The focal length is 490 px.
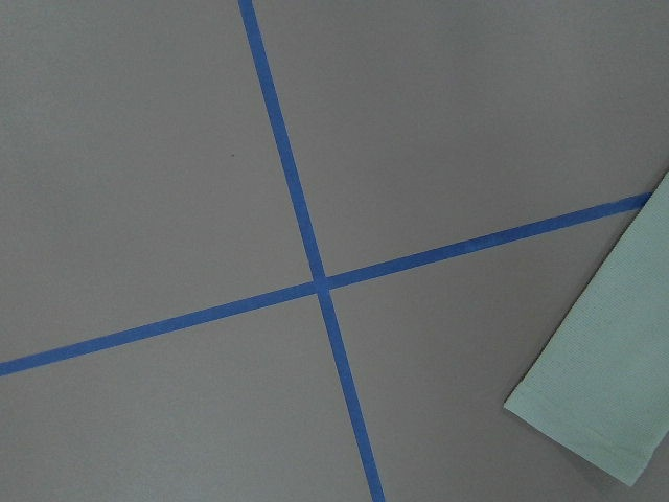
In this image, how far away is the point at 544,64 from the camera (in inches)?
14.37

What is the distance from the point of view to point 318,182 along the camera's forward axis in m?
0.371

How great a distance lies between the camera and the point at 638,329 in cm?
38.0

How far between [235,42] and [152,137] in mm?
95

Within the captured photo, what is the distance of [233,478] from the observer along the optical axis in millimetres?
392

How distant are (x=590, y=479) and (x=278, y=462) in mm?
253

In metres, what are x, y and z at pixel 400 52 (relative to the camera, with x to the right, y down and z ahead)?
(0.049, -0.150, 0.363)

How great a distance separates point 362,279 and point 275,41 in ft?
0.626

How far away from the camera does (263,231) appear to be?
374 mm

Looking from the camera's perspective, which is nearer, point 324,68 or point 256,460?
point 324,68

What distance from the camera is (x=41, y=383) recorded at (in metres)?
0.384

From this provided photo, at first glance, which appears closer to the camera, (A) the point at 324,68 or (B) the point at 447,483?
(A) the point at 324,68

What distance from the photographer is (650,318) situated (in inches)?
14.94

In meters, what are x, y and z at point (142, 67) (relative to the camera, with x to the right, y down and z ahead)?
(-0.144, -0.139, 0.363)

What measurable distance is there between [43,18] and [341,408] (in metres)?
0.373

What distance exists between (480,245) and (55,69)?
347 millimetres

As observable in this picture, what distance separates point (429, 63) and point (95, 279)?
0.303 meters

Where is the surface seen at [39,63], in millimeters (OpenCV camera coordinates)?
(-221, -143, 362)

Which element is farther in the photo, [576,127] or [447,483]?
[447,483]

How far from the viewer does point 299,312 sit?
0.380m

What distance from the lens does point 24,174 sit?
369 mm
